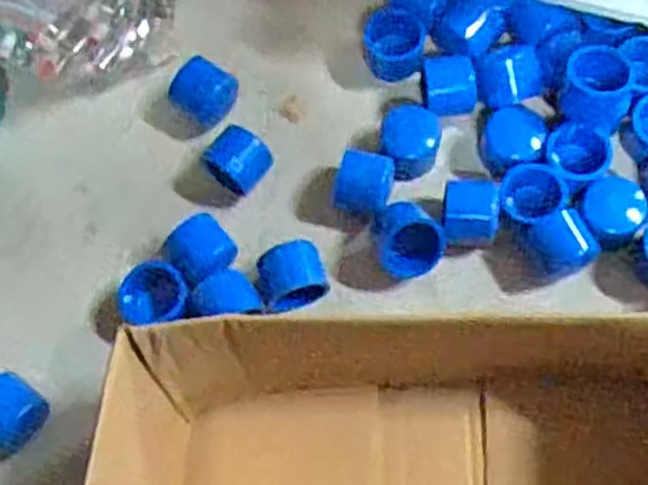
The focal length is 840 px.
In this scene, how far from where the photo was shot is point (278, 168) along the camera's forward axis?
21.18 inches

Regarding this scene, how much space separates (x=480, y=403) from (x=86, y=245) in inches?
10.78

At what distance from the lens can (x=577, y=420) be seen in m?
0.462

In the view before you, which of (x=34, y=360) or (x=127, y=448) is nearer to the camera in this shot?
(x=127, y=448)

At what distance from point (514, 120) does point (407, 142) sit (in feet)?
0.228

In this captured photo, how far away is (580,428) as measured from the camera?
46.1 centimetres

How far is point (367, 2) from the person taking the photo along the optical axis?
1.841 feet

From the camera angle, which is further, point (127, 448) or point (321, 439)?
point (321, 439)

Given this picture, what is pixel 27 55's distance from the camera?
0.511 meters

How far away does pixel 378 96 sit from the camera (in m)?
0.549

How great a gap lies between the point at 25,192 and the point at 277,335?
0.228m

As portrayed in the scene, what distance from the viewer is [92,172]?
0.558 metres

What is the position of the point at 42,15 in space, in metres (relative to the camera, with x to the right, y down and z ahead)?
(-0.165, -0.133, 0.492)

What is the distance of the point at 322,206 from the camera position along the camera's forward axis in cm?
53.5

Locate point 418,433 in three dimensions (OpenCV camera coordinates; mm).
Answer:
(54, 110, 481)

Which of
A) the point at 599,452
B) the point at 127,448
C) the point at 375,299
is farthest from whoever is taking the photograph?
the point at 375,299

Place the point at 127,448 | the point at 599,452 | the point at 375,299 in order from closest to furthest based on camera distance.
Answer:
1. the point at 127,448
2. the point at 599,452
3. the point at 375,299

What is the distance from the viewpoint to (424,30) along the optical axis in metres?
0.540

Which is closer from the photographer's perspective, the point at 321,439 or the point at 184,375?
the point at 184,375

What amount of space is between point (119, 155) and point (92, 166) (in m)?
0.019

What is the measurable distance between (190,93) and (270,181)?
0.245ft

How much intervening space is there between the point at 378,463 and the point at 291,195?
0.174 meters

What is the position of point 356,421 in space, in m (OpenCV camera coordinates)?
(0.019, 0.103, 0.485)
